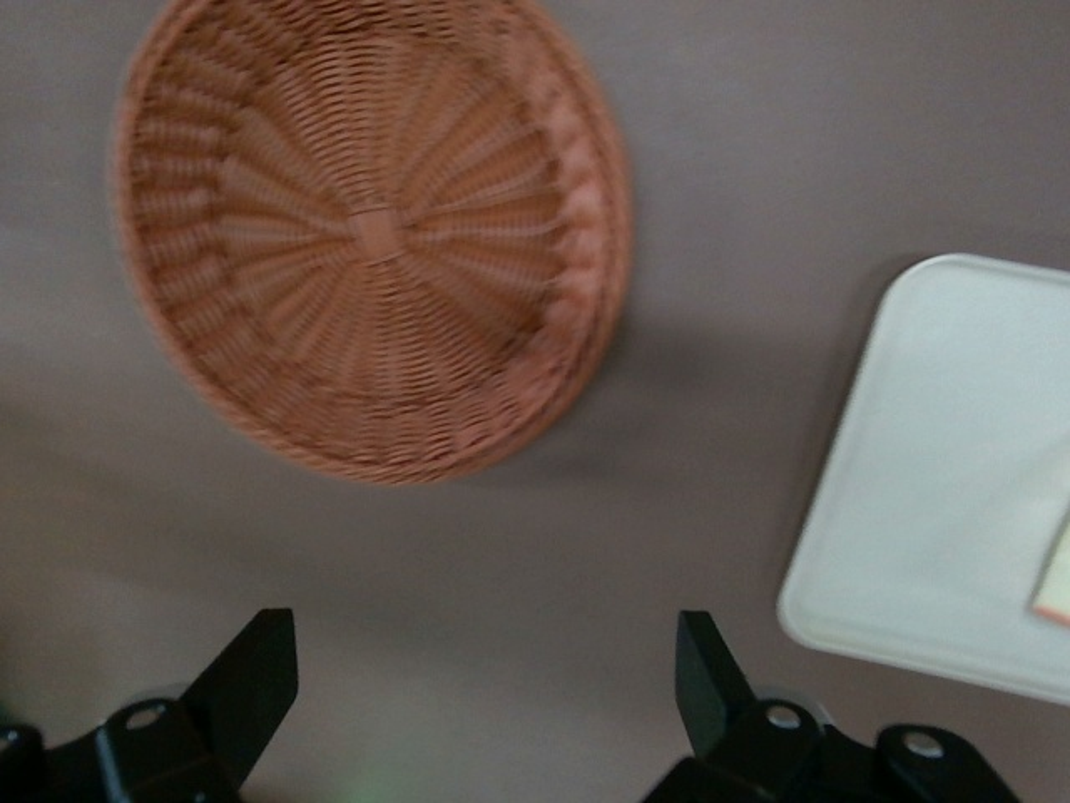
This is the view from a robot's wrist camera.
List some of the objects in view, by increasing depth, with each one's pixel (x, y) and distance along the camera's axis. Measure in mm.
- brown wicker basket: [387, 240]; 399 mm
- white plastic tray: [940, 507]; 407 mm

